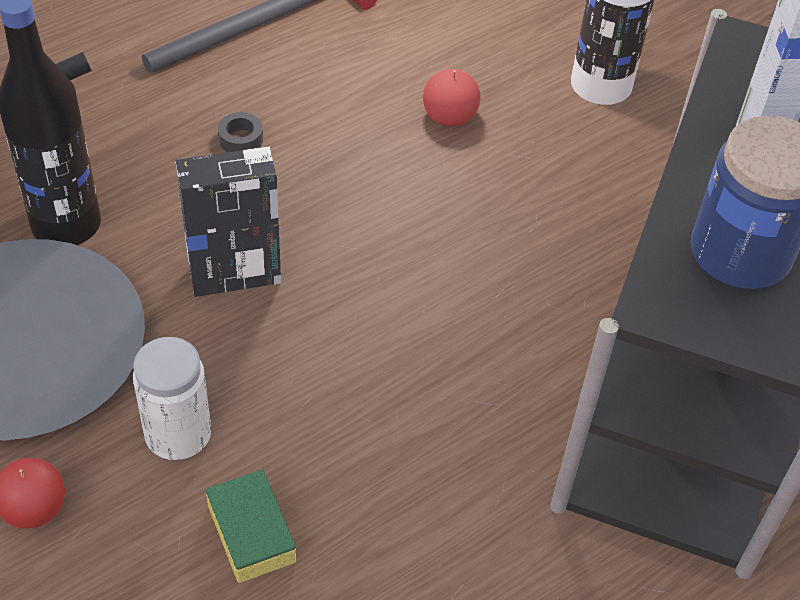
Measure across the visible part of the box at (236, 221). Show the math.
Actual size: about 9.3 cm
Edge pixels: (184, 228), (277, 216)
Apparent size = sqrt((277 - 184)^2 + (228 - 216)^2) = 94 px
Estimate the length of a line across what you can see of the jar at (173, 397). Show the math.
Actual size: about 6.3 cm
Edge pixels: (138, 405), (206, 391)
Apparent size = sqrt((206 - 138)^2 + (405 - 391)^2) = 69 px
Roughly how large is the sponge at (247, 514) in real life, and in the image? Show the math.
Actual size: about 9.2 cm
Edge pixels: (233, 479), (269, 571)
Apparent size = sqrt((269 - 233)^2 + (571 - 479)^2) = 99 px
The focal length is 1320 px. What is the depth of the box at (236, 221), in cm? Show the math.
Depth = focal length * actual size / apparent size = 1320 * 9.3 / 94 = 130.6 cm
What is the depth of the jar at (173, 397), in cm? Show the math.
Depth = focal length * actual size / apparent size = 1320 * 6.3 / 69 = 120.5 cm
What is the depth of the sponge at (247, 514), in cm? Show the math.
Depth = focal length * actual size / apparent size = 1320 * 9.2 / 99 = 122.7 cm
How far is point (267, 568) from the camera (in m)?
1.186
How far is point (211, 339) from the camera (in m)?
1.353
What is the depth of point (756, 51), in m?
1.234
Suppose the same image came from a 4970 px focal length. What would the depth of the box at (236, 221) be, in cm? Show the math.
Depth = focal length * actual size / apparent size = 4970 * 9.3 / 94 = 491.7 cm
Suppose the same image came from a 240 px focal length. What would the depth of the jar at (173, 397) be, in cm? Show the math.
Depth = focal length * actual size / apparent size = 240 * 6.3 / 69 = 21.9 cm
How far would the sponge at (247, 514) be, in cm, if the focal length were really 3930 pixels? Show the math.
Depth = focal length * actual size / apparent size = 3930 * 9.2 / 99 = 365.2 cm
